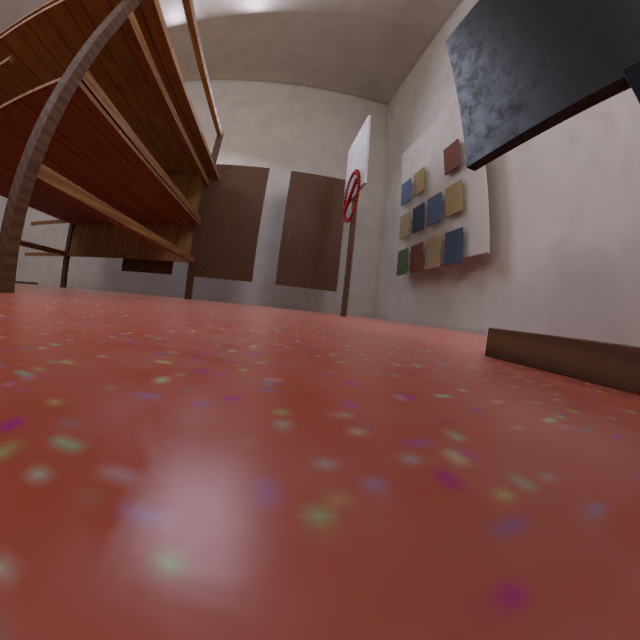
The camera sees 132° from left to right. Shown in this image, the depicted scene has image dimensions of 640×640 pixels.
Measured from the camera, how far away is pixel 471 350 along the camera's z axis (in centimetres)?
50.1

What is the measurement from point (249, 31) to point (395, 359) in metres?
5.070

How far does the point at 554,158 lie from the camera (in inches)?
44.42

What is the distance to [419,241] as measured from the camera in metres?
2.750

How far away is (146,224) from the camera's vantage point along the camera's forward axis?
2916mm

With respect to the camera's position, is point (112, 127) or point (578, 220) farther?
point (578, 220)

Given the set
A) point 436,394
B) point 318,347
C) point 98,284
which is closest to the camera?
point 436,394

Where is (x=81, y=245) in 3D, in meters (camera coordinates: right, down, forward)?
(-3.313, -1.035, 2.740)

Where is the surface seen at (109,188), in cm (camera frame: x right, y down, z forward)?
(-183.9, -114.9, 173.3)

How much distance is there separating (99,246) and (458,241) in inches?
164.82

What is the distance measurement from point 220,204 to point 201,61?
6.256 feet

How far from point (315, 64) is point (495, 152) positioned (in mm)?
4832

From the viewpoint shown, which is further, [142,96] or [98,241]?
[98,241]

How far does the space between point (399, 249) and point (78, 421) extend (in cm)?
347.0

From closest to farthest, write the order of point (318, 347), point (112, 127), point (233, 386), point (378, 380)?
point (233, 386) → point (378, 380) → point (318, 347) → point (112, 127)

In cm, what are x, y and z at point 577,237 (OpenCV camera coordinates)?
(149.4, -47.9, 106.0)

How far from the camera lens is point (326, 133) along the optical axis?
158.00 inches

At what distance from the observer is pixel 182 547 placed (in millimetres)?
35

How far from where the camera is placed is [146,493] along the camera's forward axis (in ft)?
0.155

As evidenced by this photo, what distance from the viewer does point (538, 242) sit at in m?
1.378

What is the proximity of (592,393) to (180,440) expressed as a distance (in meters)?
0.316

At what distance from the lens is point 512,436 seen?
0.319 feet
